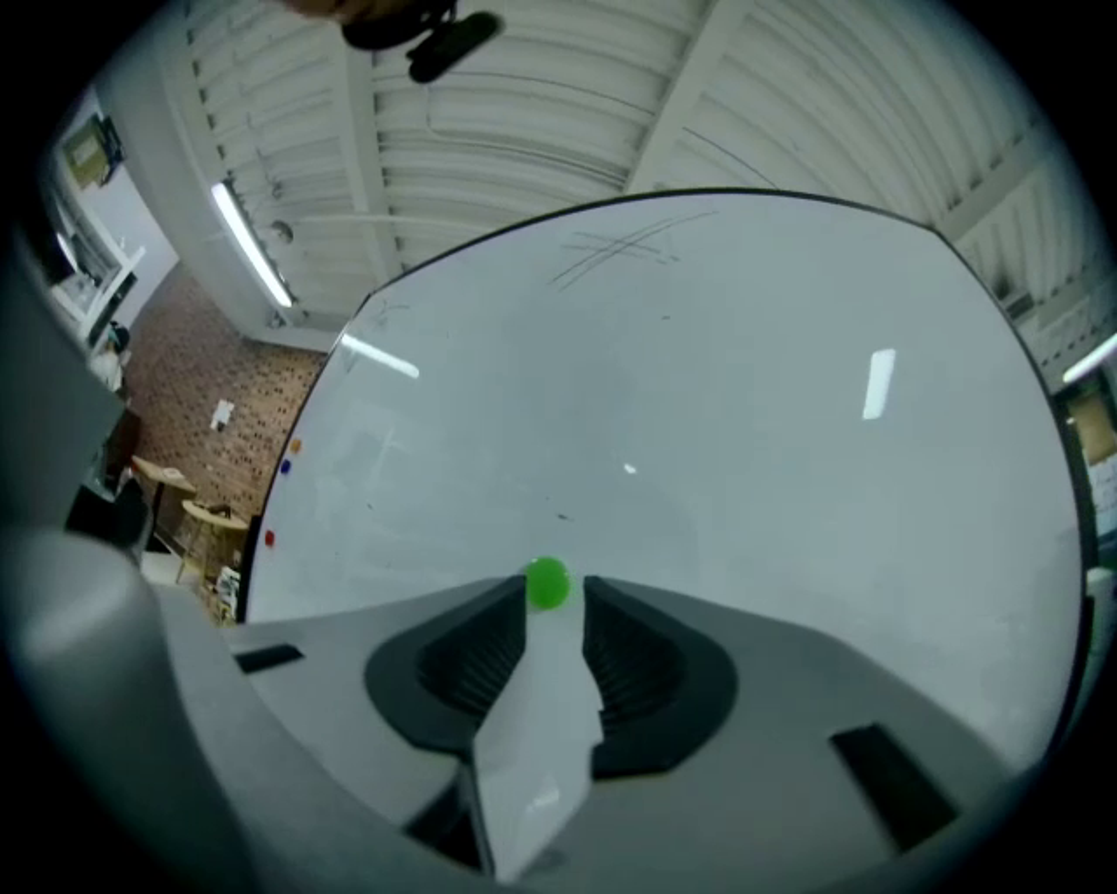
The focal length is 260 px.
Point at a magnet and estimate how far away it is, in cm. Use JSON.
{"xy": [548, 582], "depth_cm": 13.9}
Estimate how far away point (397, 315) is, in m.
0.39
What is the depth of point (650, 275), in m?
0.22
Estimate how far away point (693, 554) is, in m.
0.13
